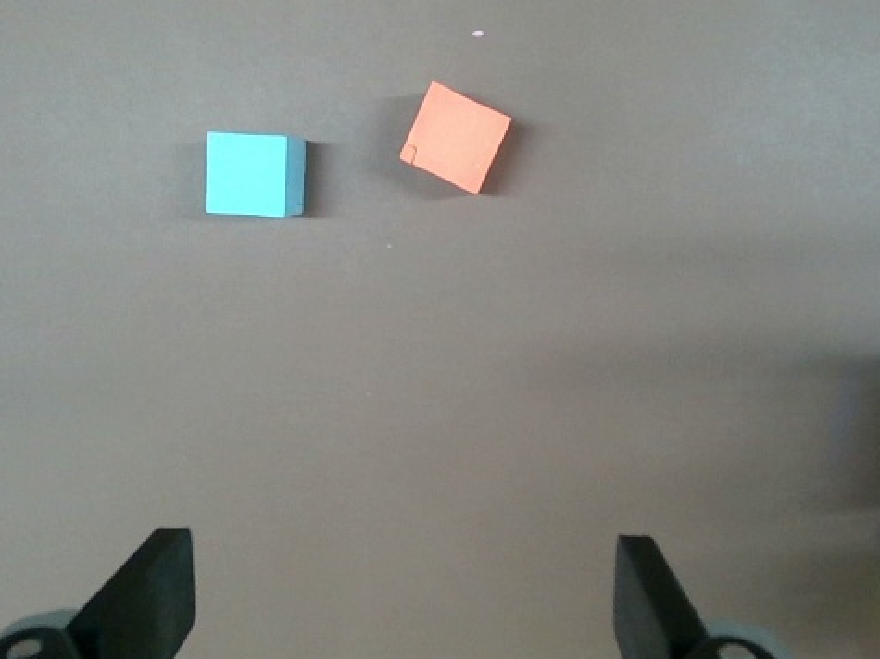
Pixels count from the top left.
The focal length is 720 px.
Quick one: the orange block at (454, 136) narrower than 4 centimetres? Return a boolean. False
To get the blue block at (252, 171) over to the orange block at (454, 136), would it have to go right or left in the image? Right
